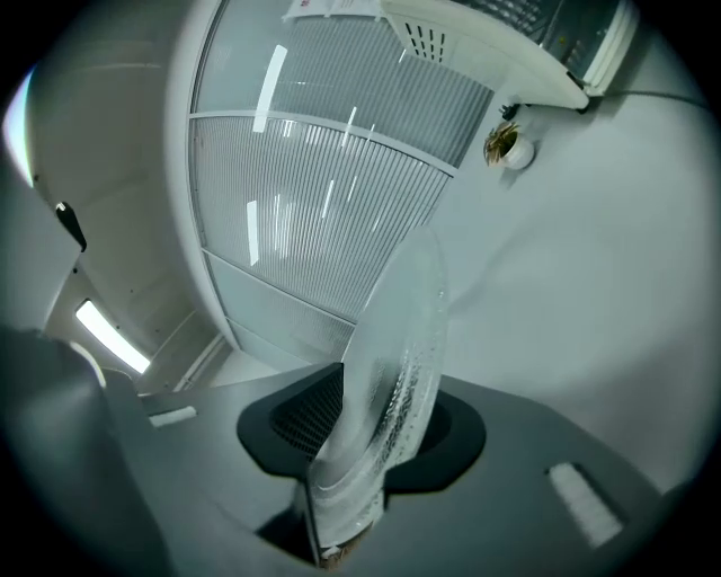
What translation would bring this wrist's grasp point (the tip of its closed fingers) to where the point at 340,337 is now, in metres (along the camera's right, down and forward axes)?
(-0.160, 0.401, 1.264)

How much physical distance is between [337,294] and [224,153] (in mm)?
1108

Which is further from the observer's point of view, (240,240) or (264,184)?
(240,240)

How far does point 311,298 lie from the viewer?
3.826 feet

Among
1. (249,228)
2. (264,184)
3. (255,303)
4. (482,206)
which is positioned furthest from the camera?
(255,303)

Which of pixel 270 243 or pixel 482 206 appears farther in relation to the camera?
pixel 270 243

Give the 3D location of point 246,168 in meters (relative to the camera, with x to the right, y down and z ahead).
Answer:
(-0.617, -0.617, 0.710)

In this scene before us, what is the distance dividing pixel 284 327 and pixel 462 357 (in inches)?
64.64

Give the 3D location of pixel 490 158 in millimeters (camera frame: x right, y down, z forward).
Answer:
(202, -194, 190)

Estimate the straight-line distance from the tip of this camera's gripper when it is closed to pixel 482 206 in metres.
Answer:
0.368

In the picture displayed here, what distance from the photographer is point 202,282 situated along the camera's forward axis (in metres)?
1.577

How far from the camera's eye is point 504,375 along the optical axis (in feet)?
0.409

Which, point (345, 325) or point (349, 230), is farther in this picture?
point (345, 325)

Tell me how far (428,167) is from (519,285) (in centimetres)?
60.3

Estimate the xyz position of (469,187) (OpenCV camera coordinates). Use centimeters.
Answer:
(28.5, -25.1, 36.9)

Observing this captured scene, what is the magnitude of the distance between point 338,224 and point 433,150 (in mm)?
516

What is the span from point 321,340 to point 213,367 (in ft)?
8.639

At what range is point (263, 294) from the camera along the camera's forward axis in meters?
1.319

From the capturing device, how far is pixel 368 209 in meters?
0.712

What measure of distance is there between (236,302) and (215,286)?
1.039 feet

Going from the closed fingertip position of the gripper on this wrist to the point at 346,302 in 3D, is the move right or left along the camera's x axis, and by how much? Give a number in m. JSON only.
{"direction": "left", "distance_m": 0.087}

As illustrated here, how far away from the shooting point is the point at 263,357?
2.431 m

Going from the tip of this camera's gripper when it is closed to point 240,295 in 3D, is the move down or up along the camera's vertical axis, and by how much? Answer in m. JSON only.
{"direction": "down", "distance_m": 0.074}

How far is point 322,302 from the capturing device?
3.813ft

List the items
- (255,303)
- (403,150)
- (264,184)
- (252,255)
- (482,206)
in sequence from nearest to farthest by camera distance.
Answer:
1. (482,206)
2. (403,150)
3. (264,184)
4. (252,255)
5. (255,303)

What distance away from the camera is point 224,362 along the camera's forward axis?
8.049 ft

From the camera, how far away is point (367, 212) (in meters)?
0.723
